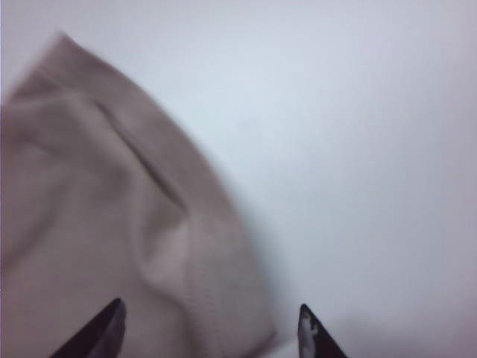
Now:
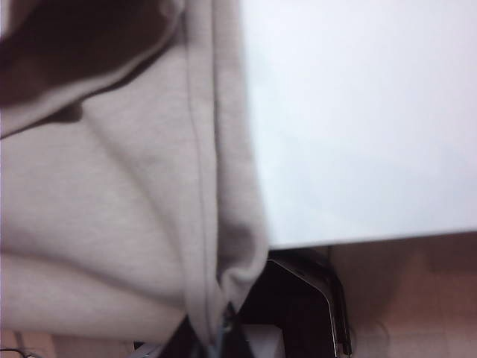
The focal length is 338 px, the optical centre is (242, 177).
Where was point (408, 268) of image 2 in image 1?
out of view
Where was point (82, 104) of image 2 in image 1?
out of view
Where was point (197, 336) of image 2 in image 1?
on the gripper
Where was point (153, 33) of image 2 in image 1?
out of view
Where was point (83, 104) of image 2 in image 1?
out of view
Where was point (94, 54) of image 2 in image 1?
out of view
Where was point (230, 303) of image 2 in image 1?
on the gripper
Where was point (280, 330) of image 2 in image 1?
out of view
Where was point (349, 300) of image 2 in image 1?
out of view
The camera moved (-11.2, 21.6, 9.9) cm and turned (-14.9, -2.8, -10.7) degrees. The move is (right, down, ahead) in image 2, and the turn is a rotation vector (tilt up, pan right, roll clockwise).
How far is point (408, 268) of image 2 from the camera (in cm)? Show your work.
Match in image 1: out of view, so can't triangulate
Depth ≈ 83.2 cm
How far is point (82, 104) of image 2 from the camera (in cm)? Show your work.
Match in image 1: out of view, so can't triangulate
Depth ≈ 11.4 cm
